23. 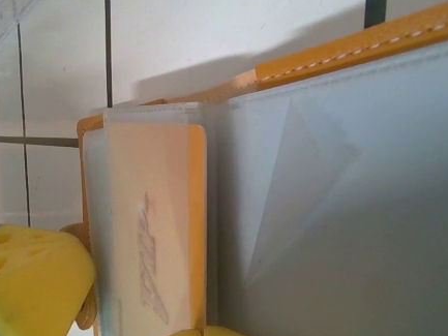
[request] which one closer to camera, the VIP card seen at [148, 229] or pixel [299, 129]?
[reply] Pixel [299, 129]
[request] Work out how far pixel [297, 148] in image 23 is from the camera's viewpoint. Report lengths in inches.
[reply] Approx. 2.8 inches
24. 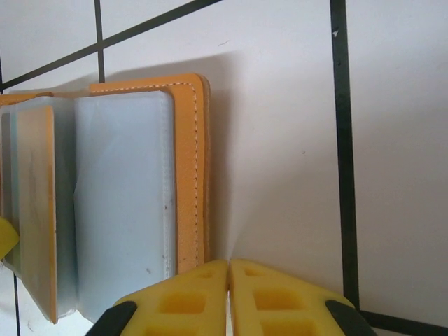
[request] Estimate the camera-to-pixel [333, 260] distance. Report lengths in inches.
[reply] Approx. 3.0 inches
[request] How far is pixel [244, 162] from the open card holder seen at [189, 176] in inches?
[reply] Approx. 0.7 inches
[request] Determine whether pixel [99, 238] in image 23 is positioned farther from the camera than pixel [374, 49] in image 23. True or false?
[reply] True
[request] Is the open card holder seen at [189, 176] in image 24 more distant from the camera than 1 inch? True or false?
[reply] True
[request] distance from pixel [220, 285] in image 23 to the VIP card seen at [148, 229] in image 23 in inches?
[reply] Approx. 0.9 inches
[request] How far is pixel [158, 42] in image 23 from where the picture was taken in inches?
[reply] Approx. 5.0 inches
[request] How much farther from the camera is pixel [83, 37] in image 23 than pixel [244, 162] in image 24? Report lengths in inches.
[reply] 2.9 inches
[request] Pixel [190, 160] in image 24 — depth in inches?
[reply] Approx. 3.4 inches
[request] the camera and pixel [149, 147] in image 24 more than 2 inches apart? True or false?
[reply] True
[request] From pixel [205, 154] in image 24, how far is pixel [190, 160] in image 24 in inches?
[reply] Approx. 0.2 inches
